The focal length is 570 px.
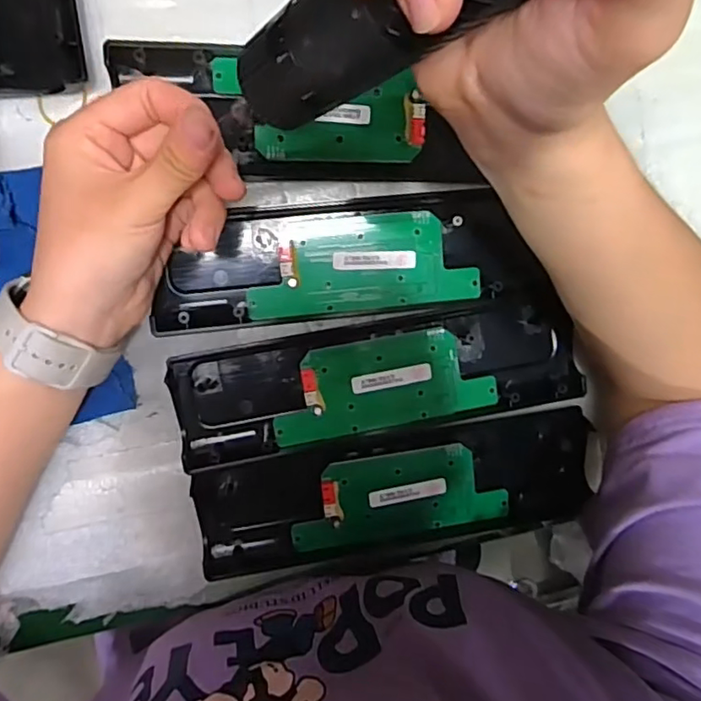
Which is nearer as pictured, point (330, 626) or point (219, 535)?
point (330, 626)

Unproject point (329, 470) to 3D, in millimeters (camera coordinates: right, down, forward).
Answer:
(-13, 73, 344)

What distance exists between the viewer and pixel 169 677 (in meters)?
0.28

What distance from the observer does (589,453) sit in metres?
0.37

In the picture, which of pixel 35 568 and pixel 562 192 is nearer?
pixel 562 192

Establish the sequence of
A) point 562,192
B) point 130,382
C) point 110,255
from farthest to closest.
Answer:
point 130,382, point 110,255, point 562,192

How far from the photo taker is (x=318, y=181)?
341 millimetres

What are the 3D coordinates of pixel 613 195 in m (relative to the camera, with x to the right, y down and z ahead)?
(0.095, -0.056, 0.204)

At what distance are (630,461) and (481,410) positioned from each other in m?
0.09

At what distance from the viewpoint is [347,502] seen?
1.141ft

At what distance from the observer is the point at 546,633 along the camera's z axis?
0.27 m

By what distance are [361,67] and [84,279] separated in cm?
14.7

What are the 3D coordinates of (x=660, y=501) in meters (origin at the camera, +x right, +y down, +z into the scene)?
(0.146, 0.071, 0.269)

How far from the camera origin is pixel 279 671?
0.919ft

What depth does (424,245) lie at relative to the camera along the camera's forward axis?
1.107ft

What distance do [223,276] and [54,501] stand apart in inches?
6.48

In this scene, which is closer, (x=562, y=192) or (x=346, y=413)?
(x=562, y=192)

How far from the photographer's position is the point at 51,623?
0.35m

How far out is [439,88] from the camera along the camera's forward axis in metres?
0.18

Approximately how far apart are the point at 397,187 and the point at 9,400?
0.24 meters

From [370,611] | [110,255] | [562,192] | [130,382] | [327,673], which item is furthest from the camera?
[130,382]

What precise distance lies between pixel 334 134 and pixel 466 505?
0.24 metres

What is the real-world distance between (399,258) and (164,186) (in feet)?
0.47
